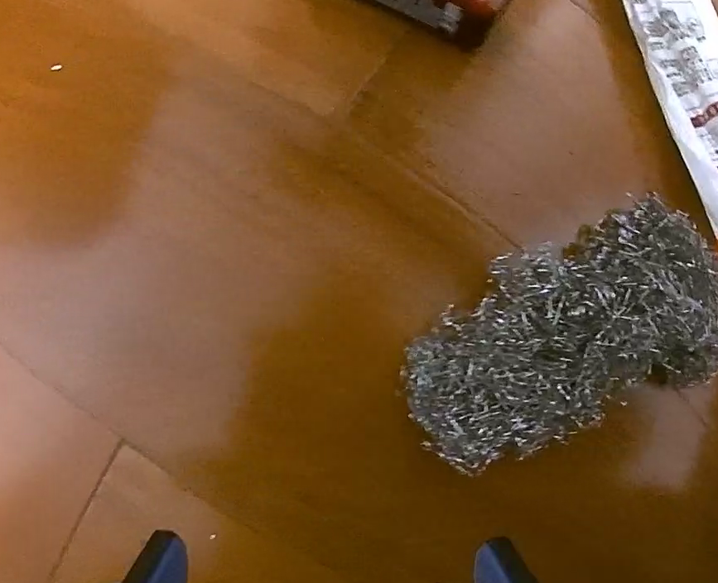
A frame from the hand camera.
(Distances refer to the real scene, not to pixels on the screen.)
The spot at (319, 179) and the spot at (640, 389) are 14.7 cm apart.
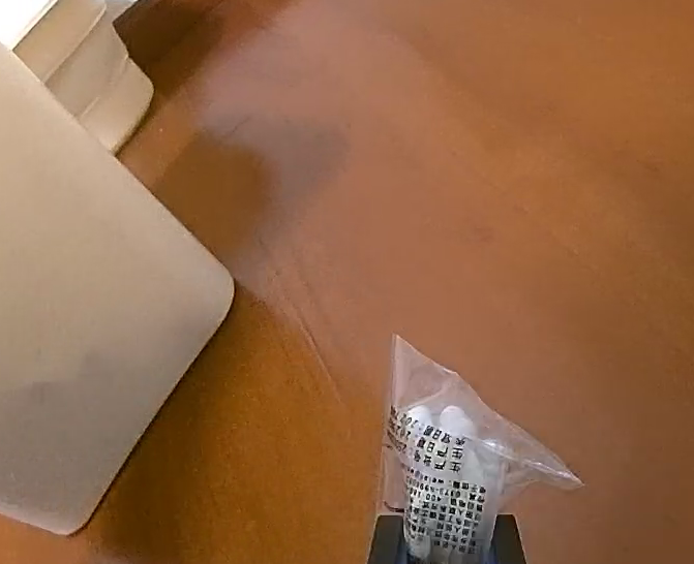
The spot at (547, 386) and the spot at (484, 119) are 19.0 cm apart.
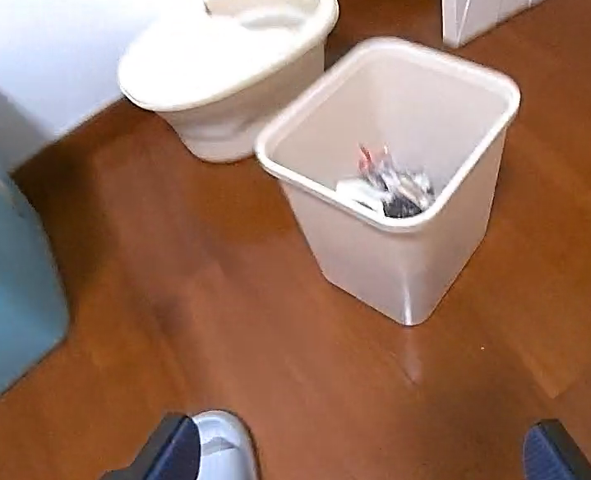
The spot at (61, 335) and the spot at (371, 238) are 53.6 cm apart.
